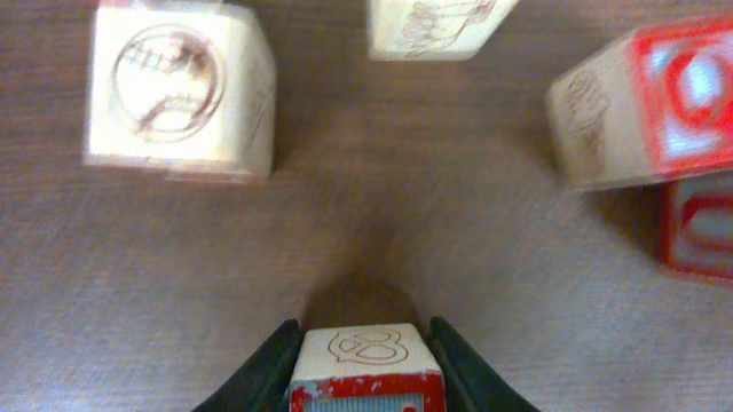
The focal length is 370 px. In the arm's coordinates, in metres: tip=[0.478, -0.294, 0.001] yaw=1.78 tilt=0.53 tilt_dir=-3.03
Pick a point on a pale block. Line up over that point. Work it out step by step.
Pale block: pixel (420, 29)
Where the gripper would land: (363, 339)
Error right in the picture ≈ 0.012 m
Error up in the picture ≈ 0.078 m
Picture right, in the arm's axes = (cos(yaw), sin(yaw)) = (cos(1.78), sin(1.78)) = (-0.208, 0.978)
Picture up, in the arm's axes = (-sin(yaw), cos(yaw)) = (-0.978, -0.208)
Move = error right × picture right + error up × picture up = 0.012 × (-0.208, 0.978) + 0.078 × (-0.978, -0.208) = (-0.079, -0.004) m
New position = tip + move = (0.478, -0.294) + (-0.079, -0.004) = (0.399, -0.298) m
Distance to move = √((-0.079)² + (-0.004)²) = 0.079 m
Lined up to begin with (within 0.02 m)? 0.079 ≥ 0.02, so no
